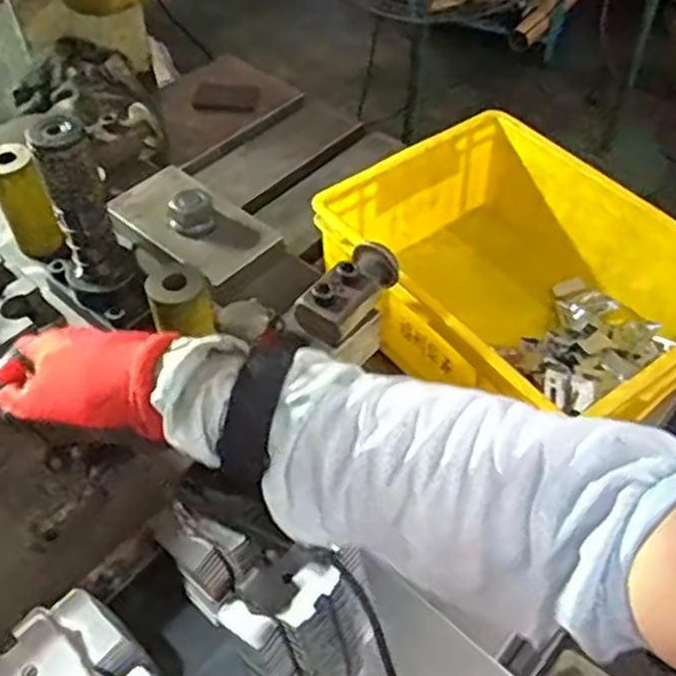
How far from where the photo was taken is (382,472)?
339 mm

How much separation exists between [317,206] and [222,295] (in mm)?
151

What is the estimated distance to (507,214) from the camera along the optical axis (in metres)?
0.871

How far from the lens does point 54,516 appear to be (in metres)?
0.517

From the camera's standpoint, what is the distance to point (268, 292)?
633 mm

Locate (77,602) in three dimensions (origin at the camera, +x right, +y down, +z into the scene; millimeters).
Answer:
(-141, 143, 419)

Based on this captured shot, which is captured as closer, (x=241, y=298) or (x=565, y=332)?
(x=241, y=298)

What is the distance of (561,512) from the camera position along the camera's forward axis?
31.8cm

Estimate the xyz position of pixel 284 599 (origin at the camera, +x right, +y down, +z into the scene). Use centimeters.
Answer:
(-3.3, 15.9, 46.9)

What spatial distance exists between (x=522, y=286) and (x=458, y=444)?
534mm

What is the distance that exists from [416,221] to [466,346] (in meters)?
0.279

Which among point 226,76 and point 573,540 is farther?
point 226,76

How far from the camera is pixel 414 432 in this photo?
337 millimetres

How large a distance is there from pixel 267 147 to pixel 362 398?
72.1 cm

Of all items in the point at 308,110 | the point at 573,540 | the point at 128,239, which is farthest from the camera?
the point at 308,110

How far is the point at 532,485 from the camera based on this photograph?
319 mm

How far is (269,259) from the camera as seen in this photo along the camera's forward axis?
642 millimetres

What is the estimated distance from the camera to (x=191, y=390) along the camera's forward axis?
1.172 feet

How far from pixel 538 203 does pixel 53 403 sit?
0.633 metres

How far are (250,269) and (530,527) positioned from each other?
0.372 meters

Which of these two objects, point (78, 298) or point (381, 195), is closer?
point (78, 298)

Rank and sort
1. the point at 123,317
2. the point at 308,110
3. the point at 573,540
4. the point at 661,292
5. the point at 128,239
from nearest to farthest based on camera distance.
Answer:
the point at 573,540 → the point at 123,317 → the point at 128,239 → the point at 661,292 → the point at 308,110

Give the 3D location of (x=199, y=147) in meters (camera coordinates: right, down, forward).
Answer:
(-0.196, -0.271, 1.053)
